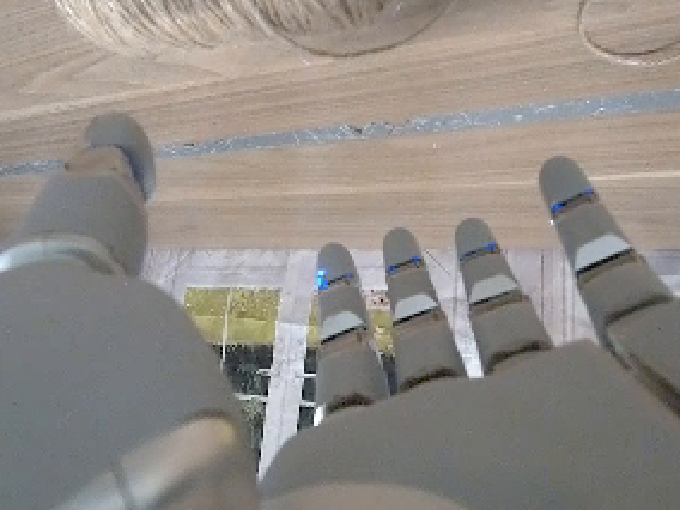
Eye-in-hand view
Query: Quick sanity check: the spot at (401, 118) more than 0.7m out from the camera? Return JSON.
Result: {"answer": false}
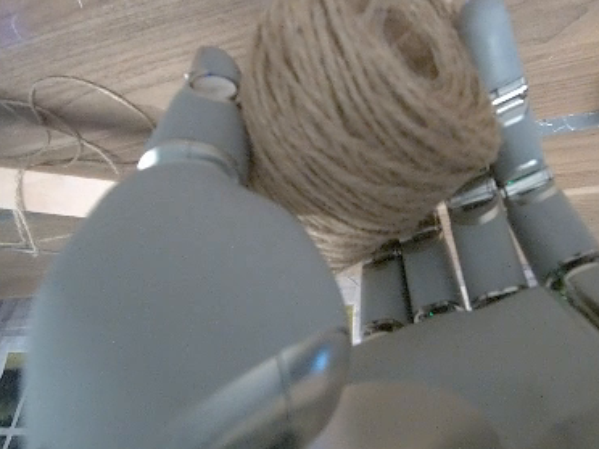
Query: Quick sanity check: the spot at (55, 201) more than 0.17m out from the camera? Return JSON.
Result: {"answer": true}
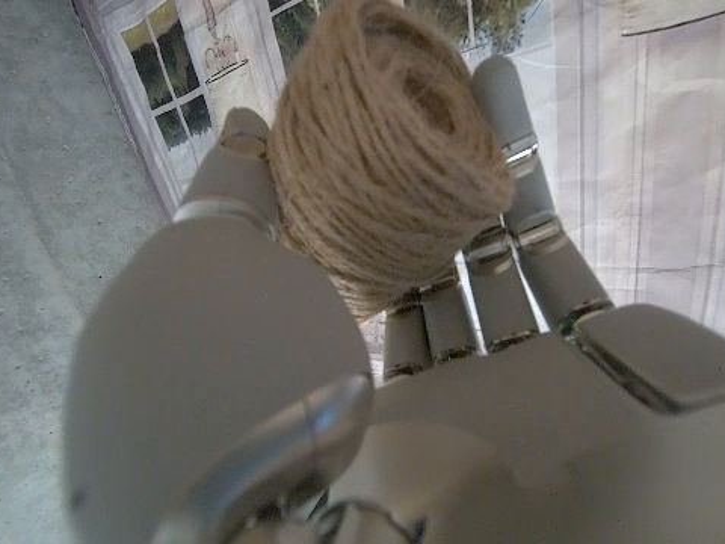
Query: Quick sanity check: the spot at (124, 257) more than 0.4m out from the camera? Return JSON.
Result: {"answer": true}
